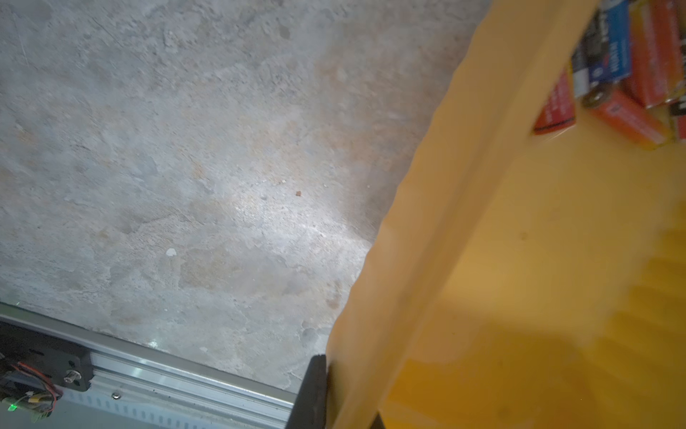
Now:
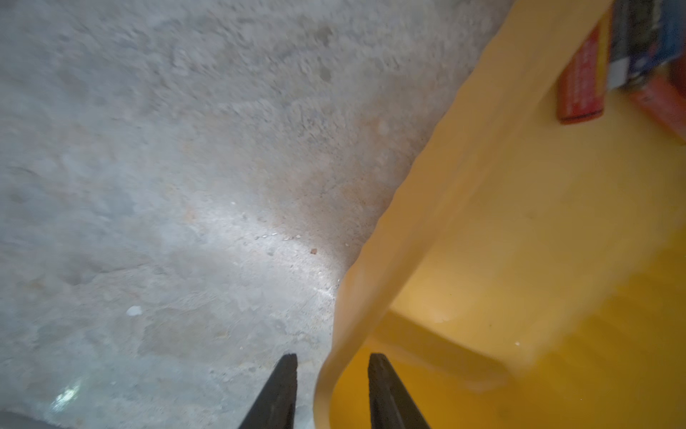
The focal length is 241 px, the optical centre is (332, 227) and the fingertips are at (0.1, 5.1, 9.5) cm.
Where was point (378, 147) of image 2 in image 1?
[340, 93]
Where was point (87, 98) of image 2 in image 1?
[111, 83]
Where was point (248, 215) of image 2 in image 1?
[241, 167]
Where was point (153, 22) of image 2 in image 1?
[145, 11]
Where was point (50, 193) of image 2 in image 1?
[99, 162]
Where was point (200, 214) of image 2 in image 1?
[205, 169]
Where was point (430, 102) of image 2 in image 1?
[380, 43]
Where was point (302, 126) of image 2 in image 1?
[272, 83]
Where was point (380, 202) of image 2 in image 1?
[348, 144]
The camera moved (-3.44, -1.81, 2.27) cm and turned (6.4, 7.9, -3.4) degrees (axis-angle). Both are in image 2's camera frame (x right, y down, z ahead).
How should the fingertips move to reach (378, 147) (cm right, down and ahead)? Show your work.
Same point in image 1: (340, 93)
Lens distortion: small
Without the rotation = (340, 93) rotated by (-6.4, -7.9, 3.4) degrees = (314, 126)
Parallax in x = 314 − 378 = -64 px
Pixels from centre = 314 − 332 = -18 px
Depth = (focal length × move right − pixels from centre × move ahead) / parallax = (241 × (-3.44) − (-18) × 2.27) / (-64) = (-829.04 − (-40.86)) / (-64) = -788.18 / (-64) = 12.3 cm
Right of the camera ≈ 2.4 cm
Down from the camera ≈ -3.8 cm
From the fingertips = (right, down, depth) − fingertips = (2.4, -3.8, 12.3) − (0.1, 5.1, 9.5) = (2.3, -8.9, 2.8) cm
Between the fingers? no
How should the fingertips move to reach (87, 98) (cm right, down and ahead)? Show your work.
Same point in image 1: (111, 83)
Lens distortion: small, but non-square pixels can throw off triangulation
Depth by eye ≈ 11.2 cm
Right of the camera ≈ -11.4 cm
Down from the camera ≈ -5.6 cm
From the fingertips = (right, down, depth) − fingertips = (-11.4, -5.6, 11.2) − (0.1, 5.1, 9.5) = (-11.5, -10.7, 1.7) cm
Between the fingers? no
